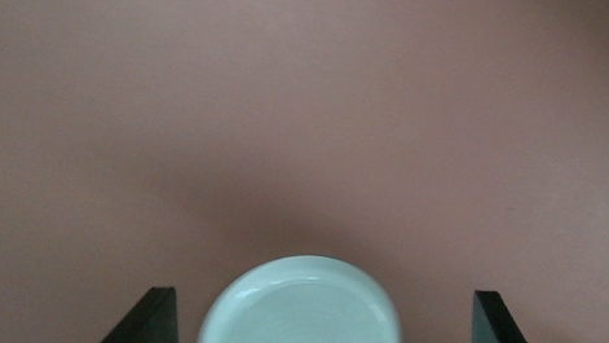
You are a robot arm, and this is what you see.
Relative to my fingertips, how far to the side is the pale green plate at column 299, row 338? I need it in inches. 1.6 inches to the left, approximately.
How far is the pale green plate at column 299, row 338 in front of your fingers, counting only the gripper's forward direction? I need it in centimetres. Something like 26.4 centimetres.
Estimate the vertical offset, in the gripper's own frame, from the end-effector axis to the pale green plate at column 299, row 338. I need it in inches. You'd move 6.4 inches down.
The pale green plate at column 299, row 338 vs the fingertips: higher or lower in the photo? In the photo, the pale green plate at column 299, row 338 appears lower than the fingertips.
